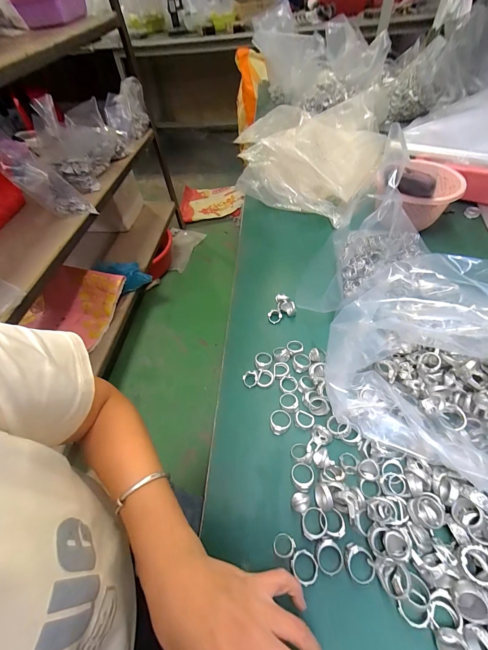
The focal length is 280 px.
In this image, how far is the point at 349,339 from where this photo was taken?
1.031 feet

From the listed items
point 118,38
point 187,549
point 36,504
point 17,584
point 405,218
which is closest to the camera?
point 17,584

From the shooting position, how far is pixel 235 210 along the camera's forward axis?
70.19 inches

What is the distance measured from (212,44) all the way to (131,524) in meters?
2.078

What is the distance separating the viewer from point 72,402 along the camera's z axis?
0.257 m

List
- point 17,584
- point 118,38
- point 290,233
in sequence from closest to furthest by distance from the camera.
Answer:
point 17,584 < point 290,233 < point 118,38

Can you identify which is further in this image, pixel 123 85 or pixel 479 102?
pixel 123 85

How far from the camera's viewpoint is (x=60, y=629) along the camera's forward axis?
168 mm

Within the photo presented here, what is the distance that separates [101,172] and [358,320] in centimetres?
115.0

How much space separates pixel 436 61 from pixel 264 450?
40.42 inches

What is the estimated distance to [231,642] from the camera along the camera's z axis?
18.6 cm

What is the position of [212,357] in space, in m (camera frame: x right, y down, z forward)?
(-0.142, 0.144, 1.229)

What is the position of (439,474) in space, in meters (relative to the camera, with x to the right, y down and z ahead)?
(0.199, 0.152, 0.283)

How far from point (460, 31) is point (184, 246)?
1316mm

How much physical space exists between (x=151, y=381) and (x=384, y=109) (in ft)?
3.918

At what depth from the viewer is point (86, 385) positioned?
0.910ft

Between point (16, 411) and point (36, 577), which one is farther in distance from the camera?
point (16, 411)

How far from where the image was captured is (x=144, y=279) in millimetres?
1171

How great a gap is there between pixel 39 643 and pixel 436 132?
0.928m

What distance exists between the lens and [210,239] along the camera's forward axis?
5.605 feet

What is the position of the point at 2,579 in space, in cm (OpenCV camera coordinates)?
(-13.2, 13.9, 15.1)

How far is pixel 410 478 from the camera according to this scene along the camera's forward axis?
0.933 feet

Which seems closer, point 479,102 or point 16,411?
point 16,411
